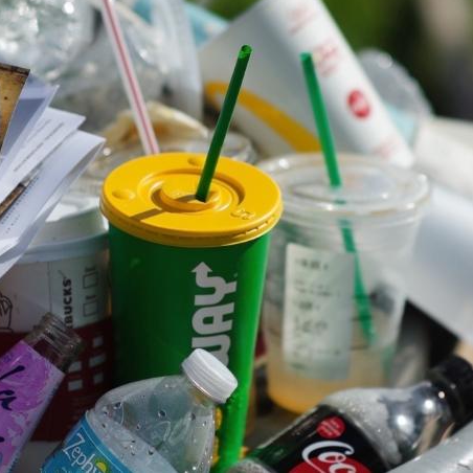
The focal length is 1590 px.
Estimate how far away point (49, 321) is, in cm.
83.6
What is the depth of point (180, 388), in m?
0.810
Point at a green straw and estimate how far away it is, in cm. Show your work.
Position in the image: (336, 184)
Edges: (305, 52), (369, 341)
Span in pixels = √((369 − 305)² + (341 − 52)²) = 296 px
Real span ≈ 17.5 cm
Distance from the camera = focal length × real span ÷ span in pixels = 1590 × 17.5 ÷ 296 = 94.0 cm
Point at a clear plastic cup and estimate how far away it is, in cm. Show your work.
Position in the image: (337, 275)
Edges: (310, 407), (360, 156)
Span in pixels = √((360 − 310)² + (407 − 156)²) = 256 px
Real span ≈ 15.3 cm
Distance from the camera = focal length × real span ÷ span in pixels = 1590 × 15.3 ÷ 256 = 95.0 cm
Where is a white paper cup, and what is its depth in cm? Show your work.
Position in the image: (61, 294)
Edges: (44, 438), (67, 196)
Span in pixels = √((67 − 44)² + (438 − 196)²) = 243 px
Real span ≈ 13.3 cm
Distance from the camera = focal length × real span ÷ span in pixels = 1590 × 13.3 ÷ 243 = 87.0 cm
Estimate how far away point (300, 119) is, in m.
0.998
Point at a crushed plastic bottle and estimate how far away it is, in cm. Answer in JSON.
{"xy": [66, 37], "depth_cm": 103.4}
